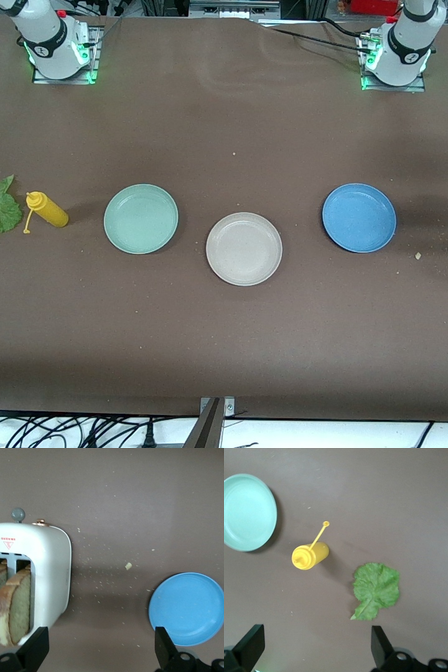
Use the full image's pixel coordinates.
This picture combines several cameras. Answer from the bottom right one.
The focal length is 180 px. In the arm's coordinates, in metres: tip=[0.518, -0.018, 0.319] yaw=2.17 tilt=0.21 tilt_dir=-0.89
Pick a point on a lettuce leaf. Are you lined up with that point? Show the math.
Lettuce leaf: at (375, 588)
Where the gripper would land: (352, 569)
Gap right in the image ≈ 0.059 m
Gap up in the image ≈ -0.044 m
Image right, in the arm's axes = (cos(yaw), sin(yaw)) = (cos(2.17), sin(2.17)) = (-0.564, 0.826)
Image up, in the arm's axes = (-sin(yaw), cos(yaw)) = (-0.826, -0.564)
Move = gap right · image right + gap up · image up = 0.059 · (-0.564, 0.826) + (-0.044) · (-0.826, -0.564) = (0.003, 0.074) m
New position = tip + move = (0.518, -0.018) + (0.003, 0.074) = (0.521, 0.056) m
Length of the move = √(0.003² + 0.074²) = 0.074 m
Lined up (within 0.02 m)? 0.074 ≥ 0.02, so no
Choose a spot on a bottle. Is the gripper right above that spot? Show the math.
Bottle: at (310, 555)
Where the gripper would land: (352, 569)
Gap right in the image ≈ -0.064 m
Gap up in the image ≈ 0.051 m
Image right, in the arm's axes = (cos(yaw), sin(yaw)) = (cos(2.17), sin(2.17)) = (-0.564, 0.826)
Image up, in the arm's axes = (-sin(yaw), cos(yaw)) = (-0.826, -0.564)
Move = gap right · image right + gap up · image up = -0.064 · (-0.564, 0.826) + 0.051 · (-0.826, -0.564) = (-0.006, -0.082) m
New position = tip + move = (0.518, -0.018) + (-0.006, -0.082) = (0.512, -0.100) m
Length of the move = √((-0.006)² + (-0.082)²) = 0.082 m
Lined up (within 0.02 m)? 0.082 ≥ 0.02, so no
